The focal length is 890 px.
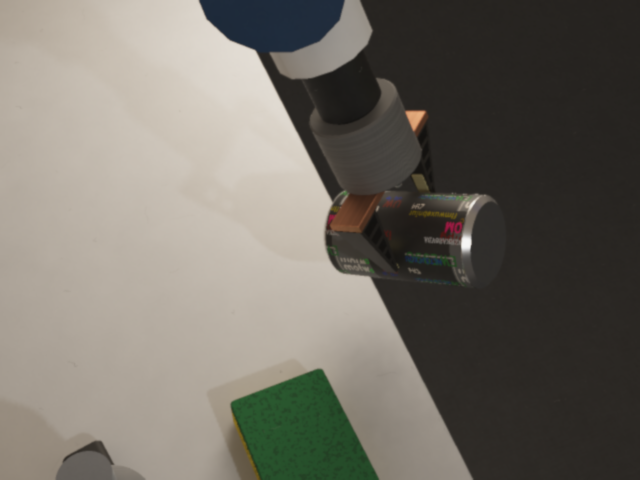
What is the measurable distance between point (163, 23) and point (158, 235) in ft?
1.037

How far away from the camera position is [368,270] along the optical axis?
658 mm

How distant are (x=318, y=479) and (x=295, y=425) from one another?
4.4 cm

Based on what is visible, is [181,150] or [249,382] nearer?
[249,382]

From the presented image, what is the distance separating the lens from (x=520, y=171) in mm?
2119

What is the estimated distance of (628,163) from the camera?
213.0cm

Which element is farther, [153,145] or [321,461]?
[153,145]

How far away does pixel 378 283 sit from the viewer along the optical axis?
1.906 m

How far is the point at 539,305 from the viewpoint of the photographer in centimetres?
186.1

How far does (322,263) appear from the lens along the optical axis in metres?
0.763

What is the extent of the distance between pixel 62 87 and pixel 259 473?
0.501 metres

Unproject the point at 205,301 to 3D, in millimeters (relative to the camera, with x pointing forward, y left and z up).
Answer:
(738, 95, -51)

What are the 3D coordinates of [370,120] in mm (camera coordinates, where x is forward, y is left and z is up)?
(561, -32, 75)

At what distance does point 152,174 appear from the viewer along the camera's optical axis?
0.837 metres

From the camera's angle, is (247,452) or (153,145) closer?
(247,452)

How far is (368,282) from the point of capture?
29.46 inches

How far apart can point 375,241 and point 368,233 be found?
0.040 ft
